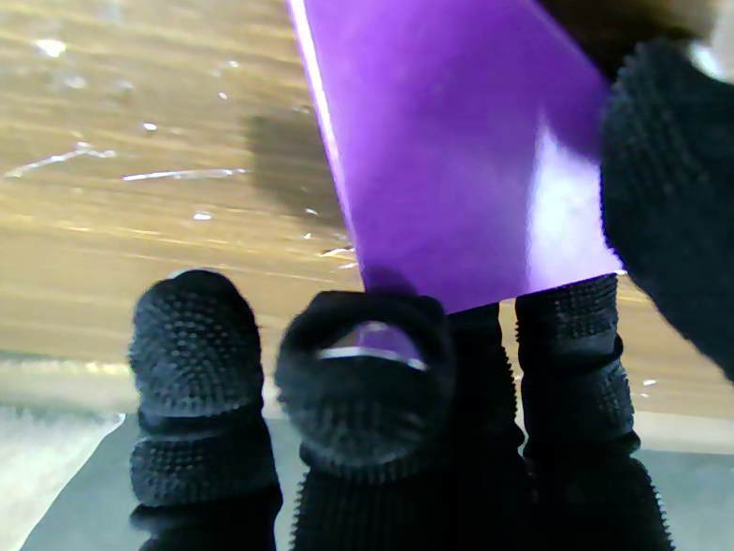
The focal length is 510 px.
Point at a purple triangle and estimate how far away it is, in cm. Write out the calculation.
Location: (458, 91)
Edge pixels: (326, 148), (603, 79)
Size in pixels = sqrt((603 - 326)^2 + (148 - 79)^2) = 285 px
Physical size: about 4.6 cm
Depth = focal length * physical size / size in pixels = 510 * 4.6 / 285 = 8.2 cm
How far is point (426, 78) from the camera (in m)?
0.076
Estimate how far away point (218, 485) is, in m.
0.111
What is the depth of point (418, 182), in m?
0.092
